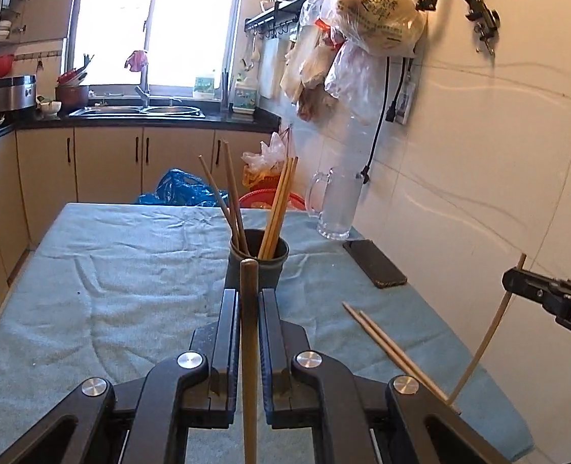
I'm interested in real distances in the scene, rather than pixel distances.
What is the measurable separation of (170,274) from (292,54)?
118.9cm

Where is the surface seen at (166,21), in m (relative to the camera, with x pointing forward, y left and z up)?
(1.611, 0.757, 1.404)

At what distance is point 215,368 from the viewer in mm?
73

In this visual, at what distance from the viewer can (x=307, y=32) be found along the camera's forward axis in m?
1.11

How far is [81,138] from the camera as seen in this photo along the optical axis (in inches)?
49.38

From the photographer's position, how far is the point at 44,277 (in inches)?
14.82

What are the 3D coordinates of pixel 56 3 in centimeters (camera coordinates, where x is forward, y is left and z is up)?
(116.3, 141.6, 146.5)

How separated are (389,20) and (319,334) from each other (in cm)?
69.3

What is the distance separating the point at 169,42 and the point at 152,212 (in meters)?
1.67

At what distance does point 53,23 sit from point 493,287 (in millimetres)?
2466

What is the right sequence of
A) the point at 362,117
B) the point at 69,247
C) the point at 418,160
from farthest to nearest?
the point at 362,117, the point at 418,160, the point at 69,247

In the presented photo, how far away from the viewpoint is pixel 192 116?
148.5 centimetres

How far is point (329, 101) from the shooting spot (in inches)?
42.55

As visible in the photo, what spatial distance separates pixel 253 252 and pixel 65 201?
145.3 centimetres

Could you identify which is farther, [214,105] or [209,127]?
[214,105]

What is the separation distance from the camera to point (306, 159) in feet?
4.34

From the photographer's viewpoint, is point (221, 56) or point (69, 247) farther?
point (221, 56)

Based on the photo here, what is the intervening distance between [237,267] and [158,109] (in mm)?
1535

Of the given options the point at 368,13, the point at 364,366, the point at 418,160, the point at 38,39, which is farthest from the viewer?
the point at 38,39

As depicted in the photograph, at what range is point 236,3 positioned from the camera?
5.481 feet

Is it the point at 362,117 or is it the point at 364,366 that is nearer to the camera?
the point at 364,366

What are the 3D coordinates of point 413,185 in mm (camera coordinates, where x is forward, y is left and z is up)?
(751, -332, 116)

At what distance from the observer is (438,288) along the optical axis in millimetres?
675
